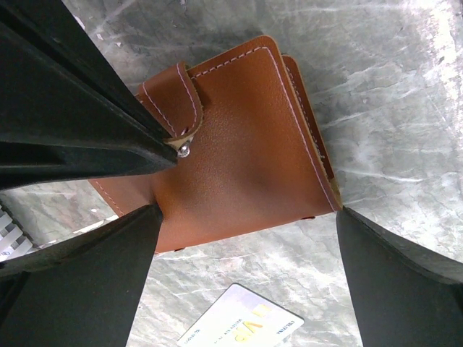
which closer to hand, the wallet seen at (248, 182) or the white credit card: wallet
